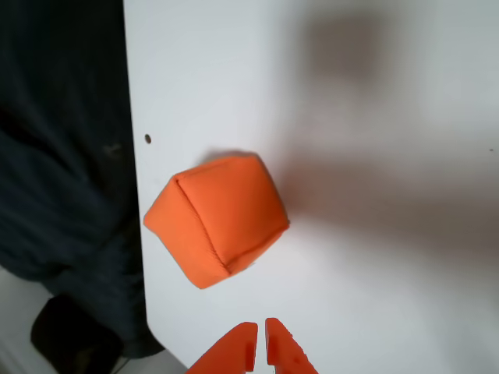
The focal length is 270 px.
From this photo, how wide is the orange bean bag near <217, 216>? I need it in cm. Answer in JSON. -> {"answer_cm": 7.5}
